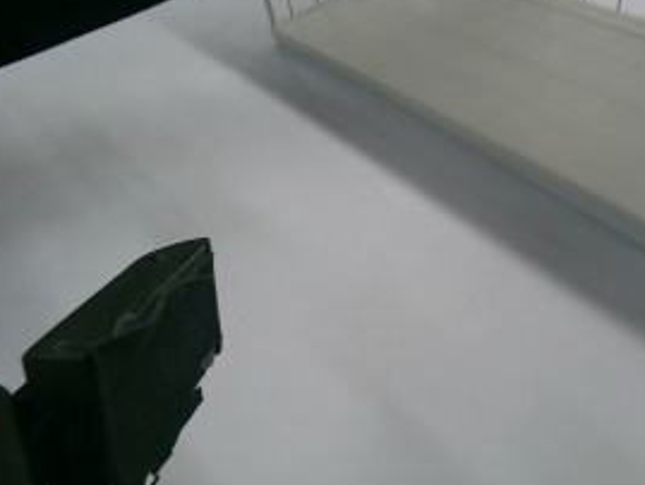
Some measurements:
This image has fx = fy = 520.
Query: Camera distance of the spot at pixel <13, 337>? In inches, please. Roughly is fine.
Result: 10 inches
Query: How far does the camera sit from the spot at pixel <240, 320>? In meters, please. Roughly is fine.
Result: 0.24 meters
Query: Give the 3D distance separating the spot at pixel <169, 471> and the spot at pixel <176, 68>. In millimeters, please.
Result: 287 millimeters
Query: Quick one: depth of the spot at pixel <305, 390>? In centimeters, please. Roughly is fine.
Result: 21 centimeters
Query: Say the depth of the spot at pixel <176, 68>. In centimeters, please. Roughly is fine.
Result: 39 centimeters
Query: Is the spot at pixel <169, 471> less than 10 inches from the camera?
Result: yep
